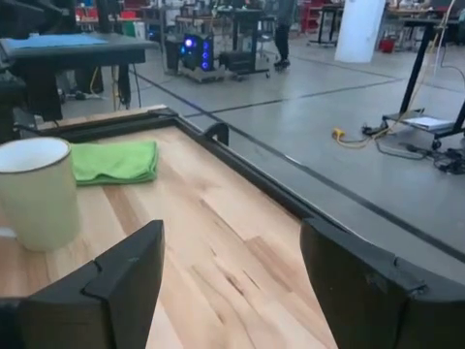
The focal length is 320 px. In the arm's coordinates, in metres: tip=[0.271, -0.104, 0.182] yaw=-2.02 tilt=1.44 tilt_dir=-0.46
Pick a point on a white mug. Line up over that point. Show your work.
White mug: pixel (37, 219)
Going straight down, the gripper lands: below the picture
Error right in the picture ≈ -0.194 m
Error up in the picture ≈ 0.206 m
Picture right, in the arm's axes = (cos(yaw), sin(yaw)) = (cos(-2.02), sin(-2.02)) = (-0.434, -0.901)
Picture up, in the arm's axes = (-sin(yaw), cos(yaw)) = (0.901, -0.434)
Move = error right · picture right + error up · picture up = -0.194 · (-0.434, -0.901) + 0.206 · (0.901, -0.434) = (0.270, 0.085) m
New position = tip + move = (0.271, -0.104) + (0.270, 0.085) = (0.541, -0.019) m
Length of the move = √(0.270² + 0.085²) = 0.283 m
Lined up before moving (within 0.02 m)? 0.283 ≥ 0.02, so no
